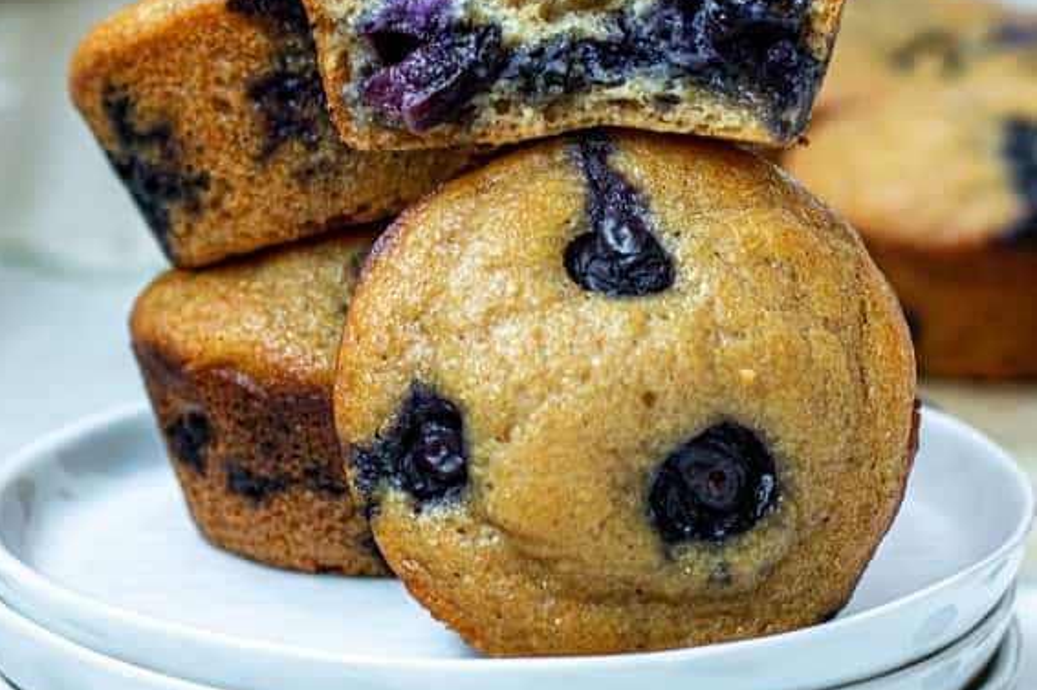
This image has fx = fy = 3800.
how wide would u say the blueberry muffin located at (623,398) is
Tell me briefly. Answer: 7.2 centimetres, roughly.
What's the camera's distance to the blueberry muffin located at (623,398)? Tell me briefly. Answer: It's about 46.7 centimetres away.
